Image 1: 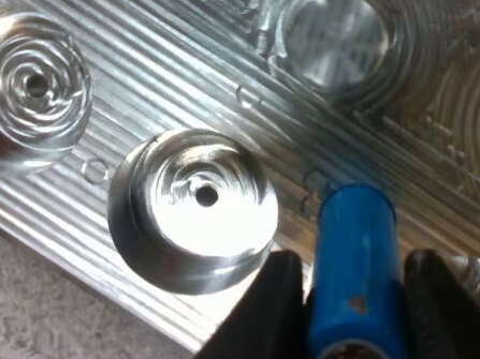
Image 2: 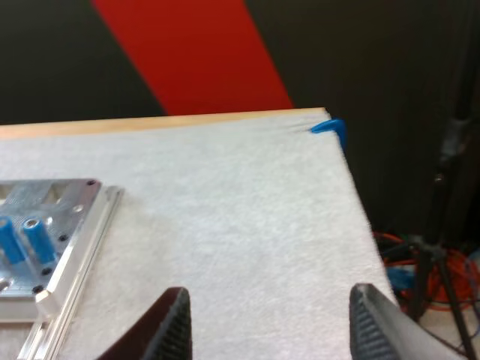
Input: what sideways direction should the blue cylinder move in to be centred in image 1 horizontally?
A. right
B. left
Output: B
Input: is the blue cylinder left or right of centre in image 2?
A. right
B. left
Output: B
